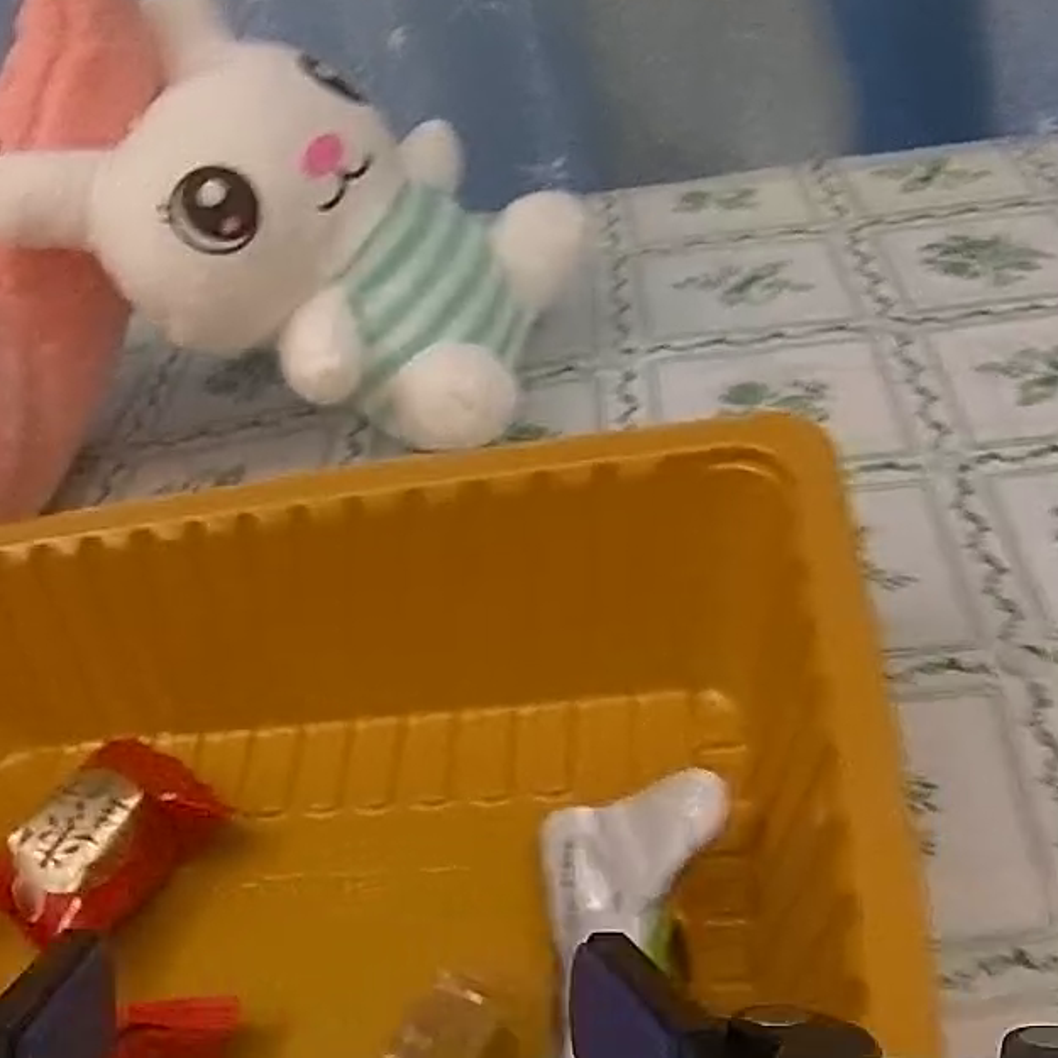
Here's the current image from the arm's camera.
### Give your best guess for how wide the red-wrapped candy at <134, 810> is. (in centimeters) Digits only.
3

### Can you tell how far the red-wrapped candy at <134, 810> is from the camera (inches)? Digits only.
12

